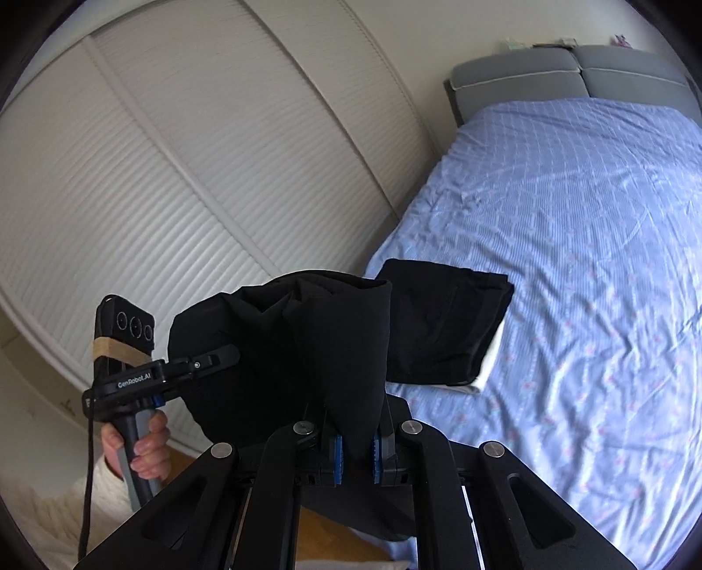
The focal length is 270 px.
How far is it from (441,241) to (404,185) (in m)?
1.287

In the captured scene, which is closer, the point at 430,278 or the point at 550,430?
the point at 550,430

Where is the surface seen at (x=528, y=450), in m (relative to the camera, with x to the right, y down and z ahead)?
(0.264, 0.225, 0.296)

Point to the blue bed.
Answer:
(592, 263)

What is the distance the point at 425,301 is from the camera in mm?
505

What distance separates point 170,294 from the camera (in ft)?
2.906

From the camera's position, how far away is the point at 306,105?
3.878 ft

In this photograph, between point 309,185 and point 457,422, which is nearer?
point 457,422

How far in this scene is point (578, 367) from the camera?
32.0cm

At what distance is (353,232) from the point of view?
5.036 feet

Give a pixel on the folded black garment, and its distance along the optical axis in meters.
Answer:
(439, 329), 0.441 meters

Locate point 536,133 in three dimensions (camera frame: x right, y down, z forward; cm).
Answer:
(81.8, -74.8, 82.0)

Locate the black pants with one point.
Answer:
(315, 342)

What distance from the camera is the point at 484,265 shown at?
58.0 centimetres

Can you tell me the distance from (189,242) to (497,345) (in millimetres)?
1083

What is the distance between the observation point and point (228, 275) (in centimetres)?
105.6

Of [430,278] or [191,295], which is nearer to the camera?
[430,278]

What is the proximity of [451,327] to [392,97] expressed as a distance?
6.534 feet

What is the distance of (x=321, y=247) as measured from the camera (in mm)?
1396

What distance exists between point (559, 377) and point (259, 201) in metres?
1.240
